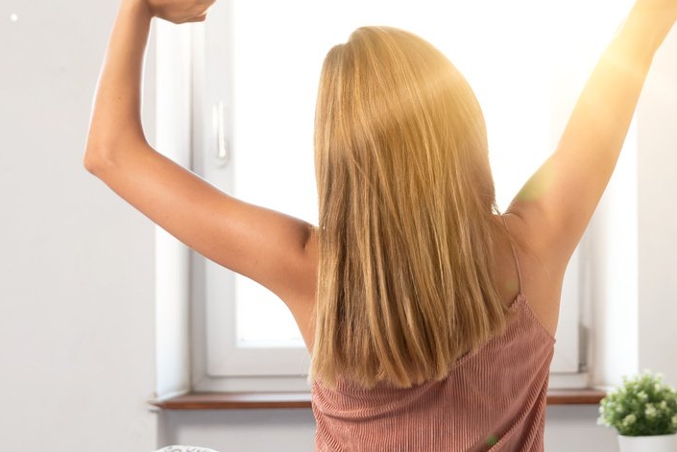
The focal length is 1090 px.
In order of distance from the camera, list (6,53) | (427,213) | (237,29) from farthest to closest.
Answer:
(237,29) → (6,53) → (427,213)

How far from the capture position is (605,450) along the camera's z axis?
2361 millimetres

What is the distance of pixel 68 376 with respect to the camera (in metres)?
2.24

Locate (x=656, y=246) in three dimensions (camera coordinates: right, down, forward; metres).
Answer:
(0.66, 0.04, 2.22)

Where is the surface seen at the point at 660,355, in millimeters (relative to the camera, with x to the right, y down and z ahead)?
(660, 266, 2200)

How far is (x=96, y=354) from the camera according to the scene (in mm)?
2259

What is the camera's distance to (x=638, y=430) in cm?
197

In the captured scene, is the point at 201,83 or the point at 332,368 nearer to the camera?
the point at 332,368

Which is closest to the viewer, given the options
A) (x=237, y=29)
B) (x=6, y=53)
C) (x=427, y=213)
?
(x=427, y=213)

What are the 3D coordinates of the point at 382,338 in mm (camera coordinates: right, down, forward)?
(44, 109, 1061)

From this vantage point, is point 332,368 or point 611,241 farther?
point 611,241

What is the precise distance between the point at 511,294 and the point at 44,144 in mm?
1396

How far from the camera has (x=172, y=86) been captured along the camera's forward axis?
246cm

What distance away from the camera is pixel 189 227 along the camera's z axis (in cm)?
113

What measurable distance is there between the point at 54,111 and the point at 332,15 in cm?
71

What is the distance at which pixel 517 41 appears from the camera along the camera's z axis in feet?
8.42

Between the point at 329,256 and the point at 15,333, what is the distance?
3.95 feet

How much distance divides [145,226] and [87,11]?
0.46 meters

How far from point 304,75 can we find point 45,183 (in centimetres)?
67

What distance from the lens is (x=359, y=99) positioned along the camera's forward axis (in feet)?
3.56

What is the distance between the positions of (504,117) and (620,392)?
0.81 metres

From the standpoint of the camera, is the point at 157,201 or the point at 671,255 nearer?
the point at 157,201

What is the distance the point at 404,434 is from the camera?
1.10m
